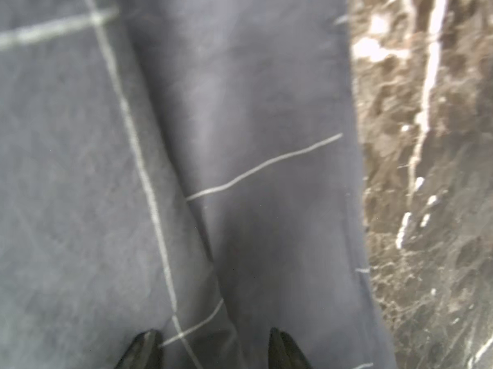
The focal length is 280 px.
Measured at the fingertips, my distance to the fabric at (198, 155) is 61 mm.
